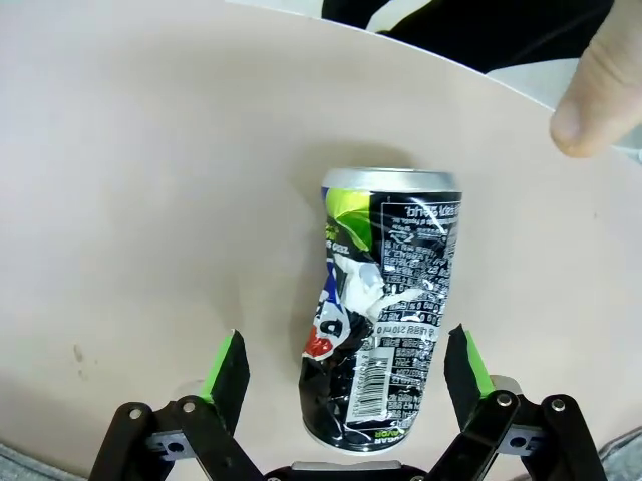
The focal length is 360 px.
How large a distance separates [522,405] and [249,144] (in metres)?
0.134

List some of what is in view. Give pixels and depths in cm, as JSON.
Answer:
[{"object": "dark printed can", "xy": [381, 312], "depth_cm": 12.4}]

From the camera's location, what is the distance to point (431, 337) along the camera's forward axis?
0.127 metres

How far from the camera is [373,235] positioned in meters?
0.115

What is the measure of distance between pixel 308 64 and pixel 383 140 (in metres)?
0.044

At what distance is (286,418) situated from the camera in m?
0.178

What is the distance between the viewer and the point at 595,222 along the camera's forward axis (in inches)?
7.21

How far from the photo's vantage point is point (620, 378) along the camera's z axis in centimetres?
24.3

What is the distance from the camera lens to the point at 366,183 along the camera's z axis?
109 mm

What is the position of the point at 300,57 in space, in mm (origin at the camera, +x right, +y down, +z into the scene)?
(-10, -75, 131)

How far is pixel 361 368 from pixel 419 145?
9.5 cm

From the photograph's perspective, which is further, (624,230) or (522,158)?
(624,230)

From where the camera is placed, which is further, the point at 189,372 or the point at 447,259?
the point at 189,372

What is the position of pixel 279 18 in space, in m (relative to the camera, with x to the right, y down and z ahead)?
(-0.019, -0.091, 0.125)

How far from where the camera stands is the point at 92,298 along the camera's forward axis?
142 mm

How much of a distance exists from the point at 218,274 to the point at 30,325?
11.0cm

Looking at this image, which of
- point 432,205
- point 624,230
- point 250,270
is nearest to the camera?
point 432,205

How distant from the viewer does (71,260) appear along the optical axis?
0.135 meters
